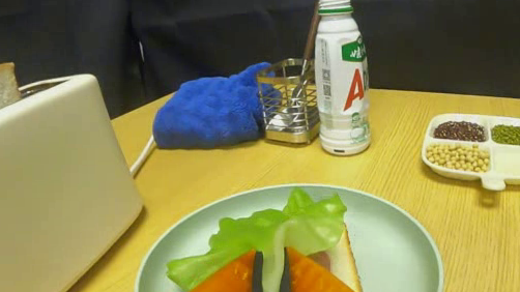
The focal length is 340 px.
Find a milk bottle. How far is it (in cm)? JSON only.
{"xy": [343, 81], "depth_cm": 36.9}
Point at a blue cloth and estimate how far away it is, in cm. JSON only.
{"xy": [210, 112], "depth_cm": 44.5}
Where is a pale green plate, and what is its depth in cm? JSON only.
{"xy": [404, 252], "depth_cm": 20.8}
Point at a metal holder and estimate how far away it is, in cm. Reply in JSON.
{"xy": [288, 101], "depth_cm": 43.6}
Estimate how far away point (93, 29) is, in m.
0.892
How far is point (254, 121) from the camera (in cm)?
45.6
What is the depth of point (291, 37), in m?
0.689
